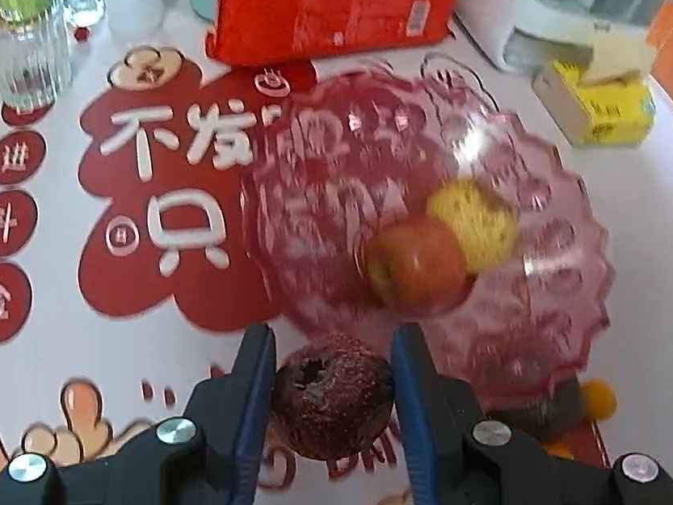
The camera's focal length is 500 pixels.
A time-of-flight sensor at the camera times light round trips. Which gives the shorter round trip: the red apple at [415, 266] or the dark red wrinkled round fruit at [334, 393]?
the dark red wrinkled round fruit
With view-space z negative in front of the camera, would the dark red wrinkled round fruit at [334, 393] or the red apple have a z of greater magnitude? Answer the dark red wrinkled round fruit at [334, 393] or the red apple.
the red apple
